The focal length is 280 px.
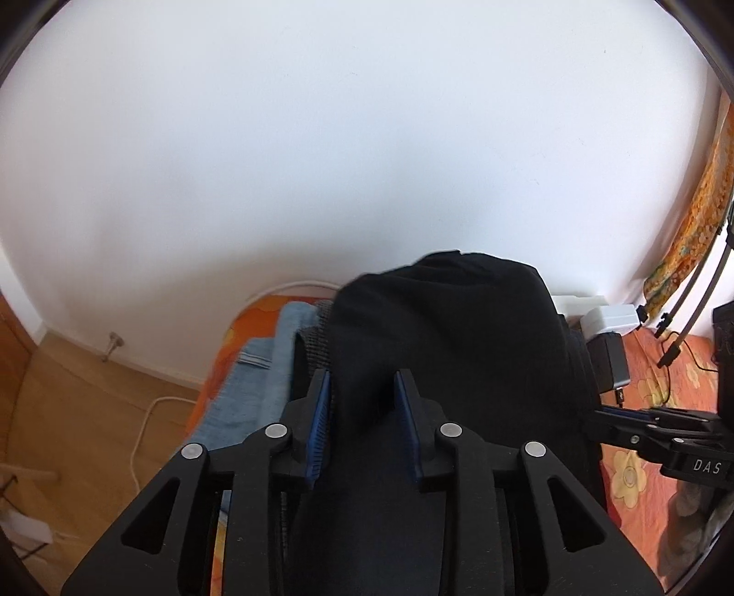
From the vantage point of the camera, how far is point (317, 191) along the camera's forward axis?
24.6cm

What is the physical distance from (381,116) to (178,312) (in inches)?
16.13

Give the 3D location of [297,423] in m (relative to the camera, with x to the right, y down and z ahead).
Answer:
(-0.021, 0.037, 0.081)

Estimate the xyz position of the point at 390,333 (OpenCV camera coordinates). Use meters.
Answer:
(0.014, 0.015, 0.147)

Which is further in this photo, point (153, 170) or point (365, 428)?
point (153, 170)

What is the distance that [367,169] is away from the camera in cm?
22.8

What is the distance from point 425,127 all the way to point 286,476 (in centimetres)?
24.4

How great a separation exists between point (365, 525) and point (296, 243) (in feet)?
0.857

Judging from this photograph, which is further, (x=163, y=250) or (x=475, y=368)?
(x=163, y=250)

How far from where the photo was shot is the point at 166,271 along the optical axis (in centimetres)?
33.4

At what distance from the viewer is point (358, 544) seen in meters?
0.081

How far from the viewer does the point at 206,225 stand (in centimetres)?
28.0

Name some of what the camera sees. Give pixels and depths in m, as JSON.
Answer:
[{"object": "black pants", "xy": [441, 330], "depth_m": 0.151}, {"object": "light blue garment", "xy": [257, 376], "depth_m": 0.229}]

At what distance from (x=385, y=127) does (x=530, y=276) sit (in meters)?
0.161

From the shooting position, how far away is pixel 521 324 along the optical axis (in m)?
0.146

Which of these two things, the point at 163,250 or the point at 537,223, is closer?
the point at 537,223

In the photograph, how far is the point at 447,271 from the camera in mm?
176

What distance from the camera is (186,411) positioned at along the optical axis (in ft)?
1.764
